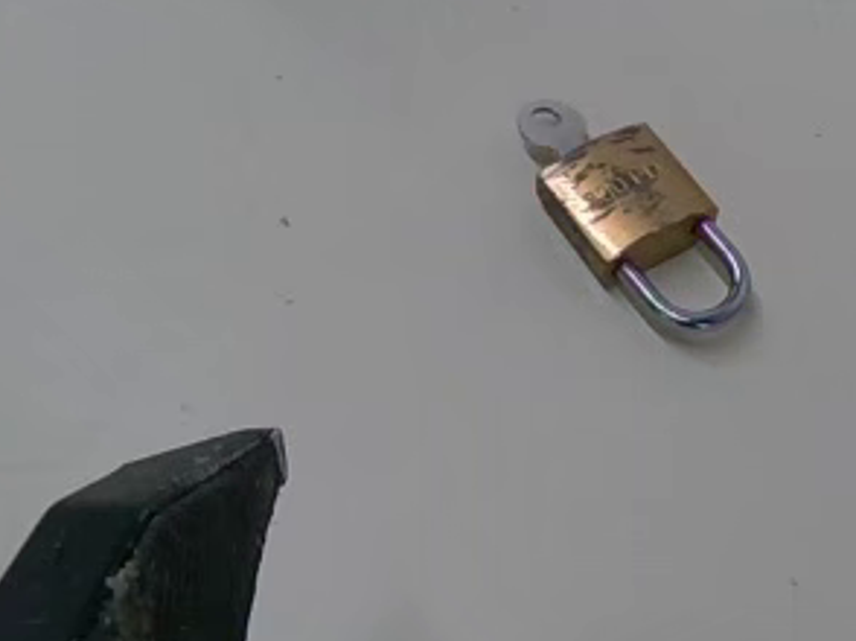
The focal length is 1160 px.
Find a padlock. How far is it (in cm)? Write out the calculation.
Location: (618, 193)
Edge pixels: (581, 255), (683, 168)
Apparent size = sqrt((683 - 581)^2 + (255 - 168)^2) = 134 px
Real size: about 2.4 cm
Depth = focal length * real size / apparent size = 1160 * 2.4 / 134 = 20.8 cm
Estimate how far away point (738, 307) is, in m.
0.195
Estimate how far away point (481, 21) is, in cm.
23.2
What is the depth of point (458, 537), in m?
0.175
